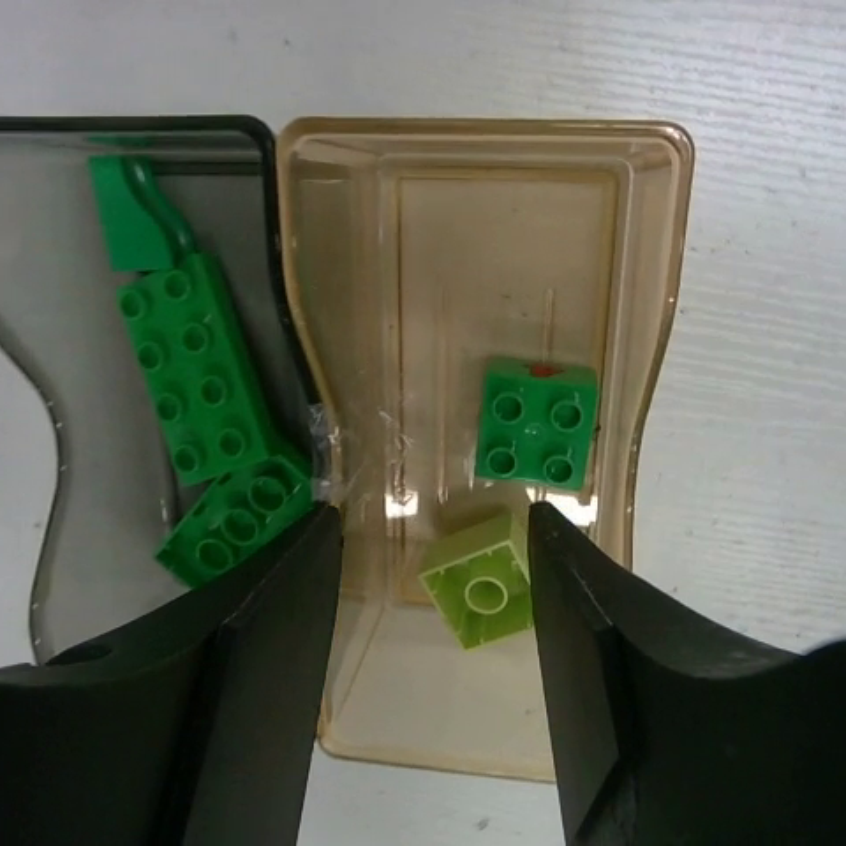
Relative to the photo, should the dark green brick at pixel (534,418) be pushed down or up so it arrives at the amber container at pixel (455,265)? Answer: up
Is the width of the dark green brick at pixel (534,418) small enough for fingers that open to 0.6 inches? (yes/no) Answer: No
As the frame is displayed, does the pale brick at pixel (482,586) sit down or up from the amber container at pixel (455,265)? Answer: down
